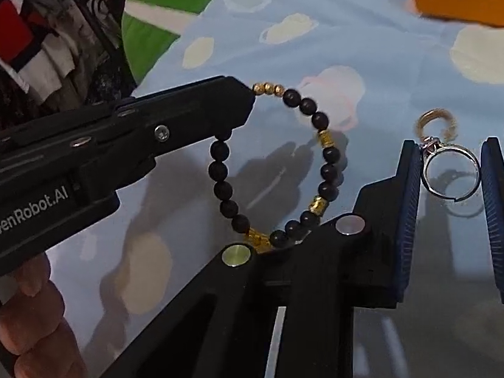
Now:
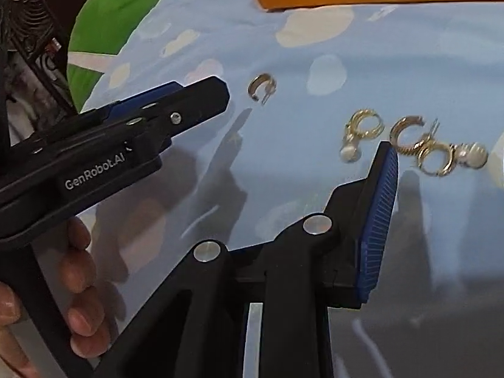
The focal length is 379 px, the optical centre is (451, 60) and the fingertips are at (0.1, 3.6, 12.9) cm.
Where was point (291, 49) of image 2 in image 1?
[481, 85]
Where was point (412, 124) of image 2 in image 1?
out of view
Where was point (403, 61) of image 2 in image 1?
out of view
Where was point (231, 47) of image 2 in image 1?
[377, 56]
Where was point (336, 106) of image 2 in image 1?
out of view
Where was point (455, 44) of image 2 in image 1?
out of view
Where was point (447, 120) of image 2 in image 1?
out of view
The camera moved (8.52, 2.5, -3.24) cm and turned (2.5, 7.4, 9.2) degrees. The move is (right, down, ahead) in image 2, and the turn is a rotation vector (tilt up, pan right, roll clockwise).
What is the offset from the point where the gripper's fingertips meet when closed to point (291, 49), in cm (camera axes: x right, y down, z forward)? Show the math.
Match in image 1: (481, 85)
Lens distortion: too large to triangulate
Depth by eye ≈ 21.4 cm
Right of the camera ≈ -9.6 cm
Down from the camera ≈ -0.7 cm
Offset = (right, down, depth) - fingertips = (-9.6, -0.7, 21.4) - (0.1, 3.6, 12.9) = (-9.7, -4.3, 8.5) cm
Between the fingers? no
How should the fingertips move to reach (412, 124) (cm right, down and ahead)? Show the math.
Match in image 1: out of view, so can't triangulate
Depth by eye ≈ 15.9 cm
Right of the camera = (x - centre x) × depth / focal length = (412 - 451) × 15.9 / 379 = -1.6 cm
Down from the camera = (y - centre y) × depth / focal length = (124 - 60) × 15.9 / 379 = 2.7 cm
Offset = (right, down, depth) - fingertips = (-1.6, 2.7, 15.9) - (0.1, 3.6, 12.9) = (-1.7, -0.9, 3.0) cm
Between the fingers? no
